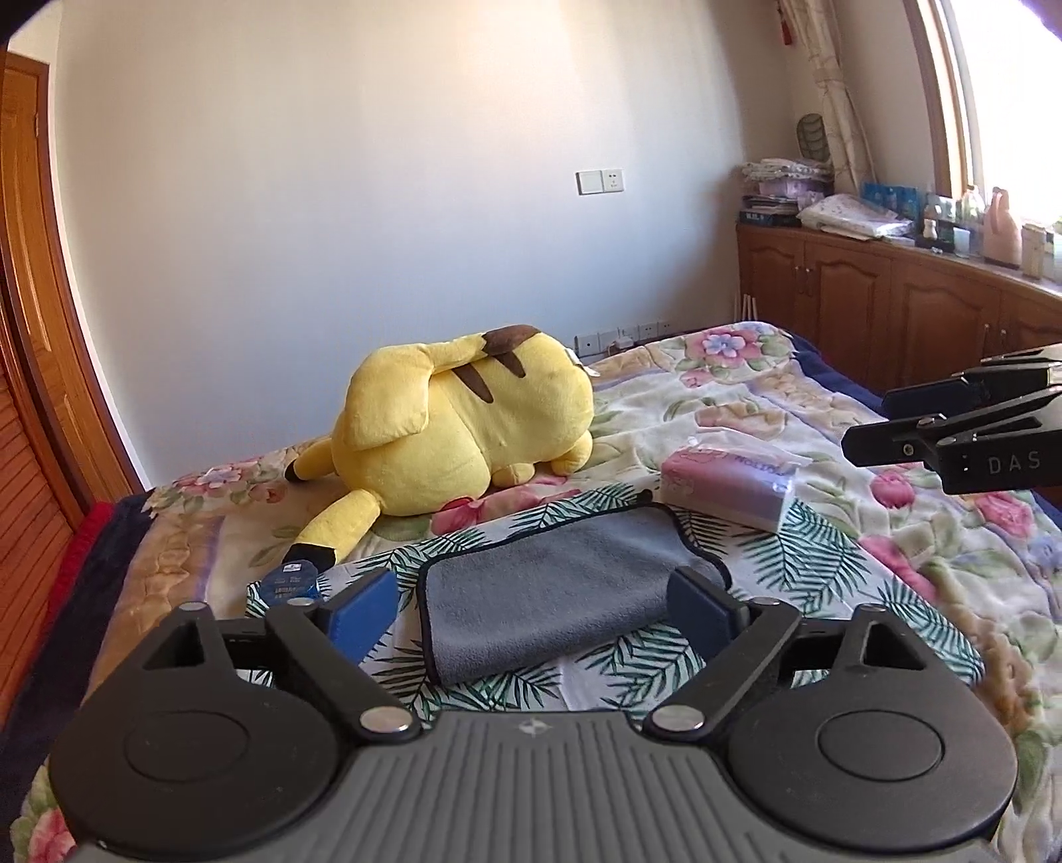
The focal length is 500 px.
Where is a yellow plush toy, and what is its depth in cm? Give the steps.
Location: (465, 425)
Edge pixels: (395, 346), (453, 500)
Apparent size = sqrt((453 - 395)^2 + (500 - 346)^2) = 165 px
Real size ≈ 22.7 cm
Distance = focal length * real size / apparent size = 500 * 22.7 / 165 = 68.8 cm
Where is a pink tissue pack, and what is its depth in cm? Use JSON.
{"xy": [731, 488], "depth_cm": 52.8}
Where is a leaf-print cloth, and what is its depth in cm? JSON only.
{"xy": [797, 565], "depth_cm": 46.7}
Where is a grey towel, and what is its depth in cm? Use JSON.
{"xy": [551, 585], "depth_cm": 48.8}
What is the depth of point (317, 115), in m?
1.181
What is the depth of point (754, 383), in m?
0.906
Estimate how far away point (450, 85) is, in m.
1.261
